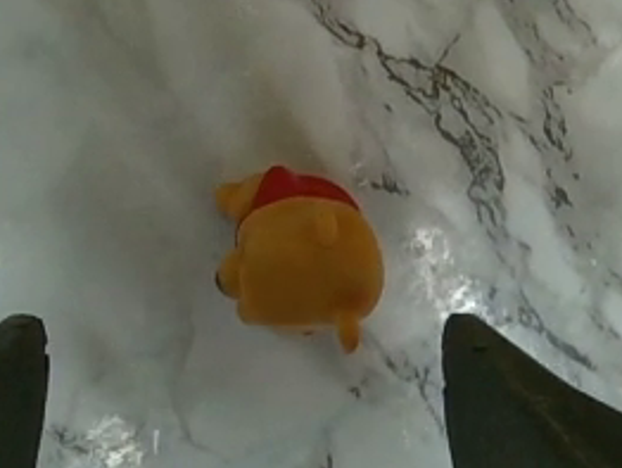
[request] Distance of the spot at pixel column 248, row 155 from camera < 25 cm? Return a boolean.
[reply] true
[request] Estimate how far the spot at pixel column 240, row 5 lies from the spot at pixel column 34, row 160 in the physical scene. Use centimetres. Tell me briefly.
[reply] Estimated: 5.3 cm.
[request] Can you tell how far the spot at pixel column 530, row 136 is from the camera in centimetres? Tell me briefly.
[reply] 19.6 cm or so.
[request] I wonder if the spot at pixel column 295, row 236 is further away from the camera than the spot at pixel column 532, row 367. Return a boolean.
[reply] true
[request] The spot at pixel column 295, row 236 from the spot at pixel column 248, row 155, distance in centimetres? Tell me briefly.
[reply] Roughly 4.5 cm in a straight line.
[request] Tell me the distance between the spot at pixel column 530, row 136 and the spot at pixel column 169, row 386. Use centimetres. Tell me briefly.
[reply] approx 9.3 cm
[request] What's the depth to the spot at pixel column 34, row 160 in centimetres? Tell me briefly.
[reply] Approximately 19.1 cm.
